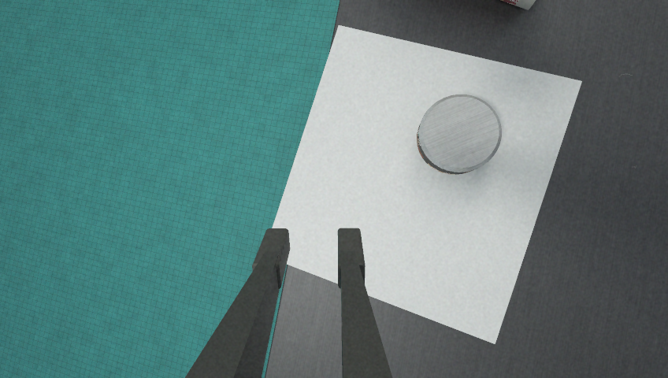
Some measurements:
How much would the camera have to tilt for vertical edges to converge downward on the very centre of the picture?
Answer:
approximately 10°
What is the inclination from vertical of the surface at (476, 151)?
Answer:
approximately 90°
